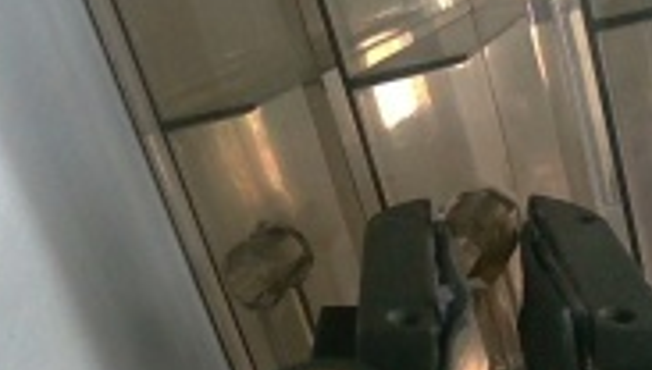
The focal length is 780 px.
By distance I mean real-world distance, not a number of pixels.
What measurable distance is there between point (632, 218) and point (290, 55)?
0.054 m

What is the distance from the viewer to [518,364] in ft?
0.296

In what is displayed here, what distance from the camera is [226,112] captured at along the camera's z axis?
11.9cm

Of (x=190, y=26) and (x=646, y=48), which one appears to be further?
(x=190, y=26)

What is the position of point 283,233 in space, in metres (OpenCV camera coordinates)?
(-0.006, 0.007, 0.120)

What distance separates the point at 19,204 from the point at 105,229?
0.047 feet

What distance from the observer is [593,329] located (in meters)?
0.071

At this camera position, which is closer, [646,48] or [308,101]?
[646,48]

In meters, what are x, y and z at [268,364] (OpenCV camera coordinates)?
(-0.009, 0.029, 0.124)

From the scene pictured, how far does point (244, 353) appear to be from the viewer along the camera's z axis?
13.0 centimetres

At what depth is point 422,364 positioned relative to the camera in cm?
7.3

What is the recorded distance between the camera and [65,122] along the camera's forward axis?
0.117 metres

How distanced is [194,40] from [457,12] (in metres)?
0.042

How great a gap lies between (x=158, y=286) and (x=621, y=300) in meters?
0.077

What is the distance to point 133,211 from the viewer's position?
0.409 ft

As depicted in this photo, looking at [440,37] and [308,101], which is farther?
[308,101]

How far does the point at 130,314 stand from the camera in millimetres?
121

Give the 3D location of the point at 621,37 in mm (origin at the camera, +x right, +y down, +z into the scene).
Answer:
(36, -18, 92)

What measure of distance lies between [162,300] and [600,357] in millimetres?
77

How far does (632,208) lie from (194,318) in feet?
0.254

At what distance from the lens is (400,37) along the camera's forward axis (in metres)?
0.099
